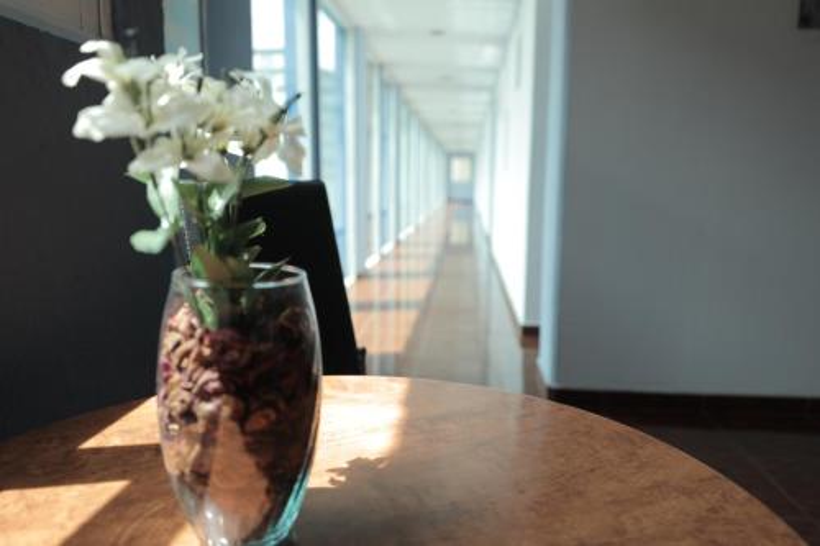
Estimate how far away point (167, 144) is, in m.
0.645
